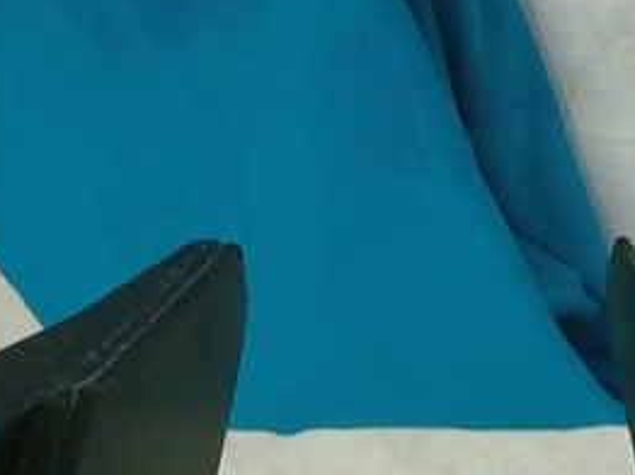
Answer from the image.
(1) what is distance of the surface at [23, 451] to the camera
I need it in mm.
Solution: 77 millimetres
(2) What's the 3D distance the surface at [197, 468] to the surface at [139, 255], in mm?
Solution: 205 millimetres
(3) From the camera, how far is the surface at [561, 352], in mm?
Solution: 246 millimetres
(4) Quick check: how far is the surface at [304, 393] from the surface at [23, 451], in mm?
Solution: 249 millimetres
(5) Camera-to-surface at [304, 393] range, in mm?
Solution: 323 millimetres
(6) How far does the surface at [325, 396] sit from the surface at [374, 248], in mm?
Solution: 82 millimetres
